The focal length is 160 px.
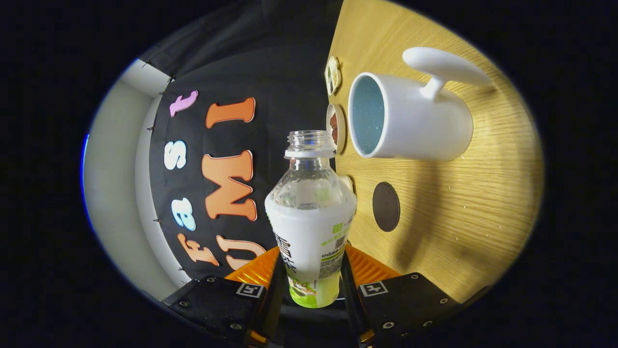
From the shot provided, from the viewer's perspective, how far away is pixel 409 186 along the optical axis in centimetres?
19.4

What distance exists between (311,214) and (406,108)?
3.58 inches

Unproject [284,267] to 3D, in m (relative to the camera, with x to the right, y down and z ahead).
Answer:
(-0.024, 0.082, 0.112)

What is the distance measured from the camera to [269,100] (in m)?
0.605

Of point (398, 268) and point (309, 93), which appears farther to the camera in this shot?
point (309, 93)

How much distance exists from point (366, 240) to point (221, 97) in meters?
0.925

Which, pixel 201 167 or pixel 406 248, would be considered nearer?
pixel 406 248

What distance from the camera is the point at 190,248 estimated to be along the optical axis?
0.656 m

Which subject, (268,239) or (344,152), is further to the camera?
(268,239)

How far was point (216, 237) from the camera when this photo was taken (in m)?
0.636

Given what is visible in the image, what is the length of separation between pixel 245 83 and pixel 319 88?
383 millimetres

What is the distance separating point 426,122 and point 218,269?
107.8cm

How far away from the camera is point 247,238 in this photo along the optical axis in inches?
24.85

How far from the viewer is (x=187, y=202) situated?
2.067 feet

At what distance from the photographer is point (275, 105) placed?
1.988 ft

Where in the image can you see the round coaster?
[336,126]

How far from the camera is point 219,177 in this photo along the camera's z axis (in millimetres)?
604

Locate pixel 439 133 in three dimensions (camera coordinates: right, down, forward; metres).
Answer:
(0.088, -0.038, 0.080)

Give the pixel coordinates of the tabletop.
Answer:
[458,217]
